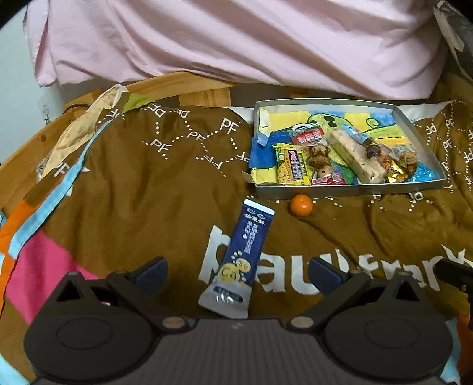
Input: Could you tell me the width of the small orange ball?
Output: 3.5 centimeters
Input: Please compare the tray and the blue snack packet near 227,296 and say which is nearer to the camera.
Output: the blue snack packet
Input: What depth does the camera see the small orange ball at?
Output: 30.3 centimeters
